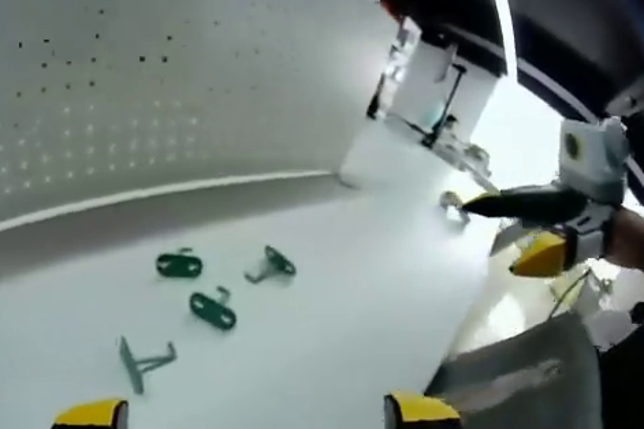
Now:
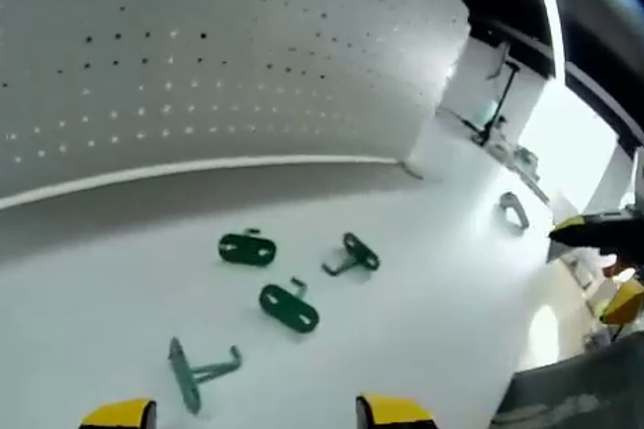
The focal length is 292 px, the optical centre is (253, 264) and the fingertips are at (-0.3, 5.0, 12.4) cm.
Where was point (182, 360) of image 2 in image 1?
[128, 353]
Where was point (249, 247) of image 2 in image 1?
[181, 264]
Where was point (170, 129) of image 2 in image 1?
[115, 163]
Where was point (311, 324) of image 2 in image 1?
[230, 322]
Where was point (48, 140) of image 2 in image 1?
[13, 178]
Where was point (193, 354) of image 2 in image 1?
[136, 348]
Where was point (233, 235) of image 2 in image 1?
[167, 254]
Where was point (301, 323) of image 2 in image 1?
[222, 322]
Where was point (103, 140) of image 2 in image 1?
[59, 176]
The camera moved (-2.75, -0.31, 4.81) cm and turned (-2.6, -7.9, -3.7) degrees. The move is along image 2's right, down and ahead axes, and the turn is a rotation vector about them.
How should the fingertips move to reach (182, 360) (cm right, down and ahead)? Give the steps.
Same point in image 1: (128, 353)
Lens distortion: too large to triangulate
Estimated depth ≈ 15.5 cm
Right of the camera ≈ -4.0 cm
Down from the camera ≈ 5.4 cm
Offset = (right, down, depth) − fingertips = (-4.0, 5.4, 15.5) − (-0.3, 5.0, 12.4) = (-3.7, 0.4, 3.1) cm
If I closed now, would that point be between the fingertips? no
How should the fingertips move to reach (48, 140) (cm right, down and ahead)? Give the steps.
Same point in image 1: (13, 178)
Lens distortion: too large to triangulate
Estimated depth ≈ 20.1 cm
Right of the camera ≈ -18.9 cm
Down from the camera ≈ -11.5 cm
Offset = (right, down, depth) − fingertips = (-18.9, -11.5, 20.1) − (-0.3, 5.0, 12.4) = (-18.6, -16.5, 7.7) cm
If I closed now, would that point be between the fingertips? no
